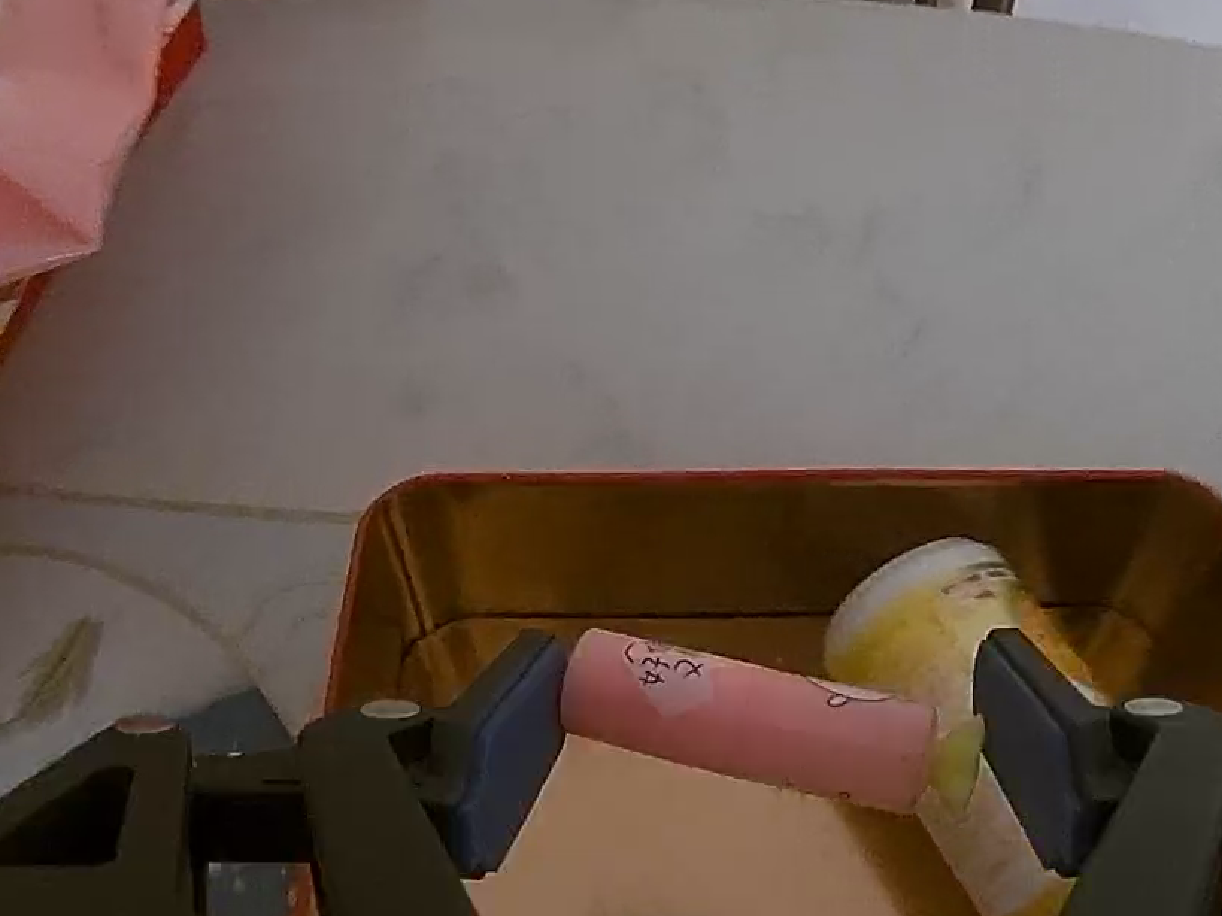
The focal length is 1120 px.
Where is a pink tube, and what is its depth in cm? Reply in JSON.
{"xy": [727, 715], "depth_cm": 14.4}
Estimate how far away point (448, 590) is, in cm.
24.0
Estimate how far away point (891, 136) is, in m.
0.427
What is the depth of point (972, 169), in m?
0.415
